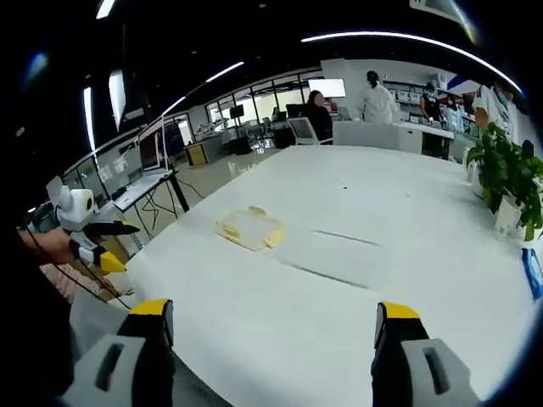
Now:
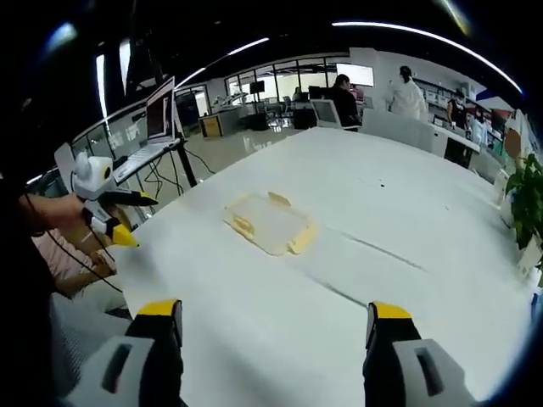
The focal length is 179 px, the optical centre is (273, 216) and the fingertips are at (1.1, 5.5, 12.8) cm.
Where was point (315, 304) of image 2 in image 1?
[288, 280]
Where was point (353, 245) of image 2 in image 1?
[317, 236]
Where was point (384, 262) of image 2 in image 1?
[345, 245]
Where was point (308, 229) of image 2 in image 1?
[280, 229]
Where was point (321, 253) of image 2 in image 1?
[291, 244]
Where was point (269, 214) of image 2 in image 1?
[250, 222]
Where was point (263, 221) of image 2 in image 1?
[245, 227]
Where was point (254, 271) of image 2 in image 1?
[240, 263]
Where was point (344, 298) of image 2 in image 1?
[314, 274]
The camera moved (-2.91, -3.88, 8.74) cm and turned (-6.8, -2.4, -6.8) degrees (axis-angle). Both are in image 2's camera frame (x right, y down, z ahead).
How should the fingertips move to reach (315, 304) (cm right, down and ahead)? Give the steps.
In image 1: (288, 280)
Lens distortion: too large to triangulate
Depth by eye ≈ 21.1 cm
Right of the camera ≈ 5.5 cm
Down from the camera ≈ 11.6 cm
Offset = (right, down, depth) − fingertips = (5.5, 11.6, 21.1) − (1.1, 5.5, 12.8) = (4.4, 6.1, 8.3) cm
If I closed now, would that point be between the fingertips? no
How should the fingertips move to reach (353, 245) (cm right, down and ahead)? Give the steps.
In image 1: (317, 236)
Lens distortion: too large to triangulate
Depth by eye ≈ 27.7 cm
Right of the camera ≈ 13.5 cm
Down from the camera ≈ 4.8 cm
Offset = (right, down, depth) − fingertips = (13.5, 4.8, 27.7) − (1.1, 5.5, 12.8) = (12.4, -0.7, 14.9) cm
If I closed now, would that point be between the fingertips? no
